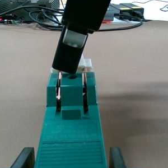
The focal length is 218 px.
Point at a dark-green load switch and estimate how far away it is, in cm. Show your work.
Pixel: (70, 145)
Edge pixels: (39, 139), (102, 131)
Size in pixels = sqrt((102 - 39)**2 + (139 - 131)**2) = 64 px
Actual size ~ 4.3 cm
Depth = focal length * actual size / size in pixels = 218 * 4.3 / 64 = 14.6 cm
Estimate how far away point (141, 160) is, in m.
0.167
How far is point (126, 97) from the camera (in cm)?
25.3
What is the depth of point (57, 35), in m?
0.494
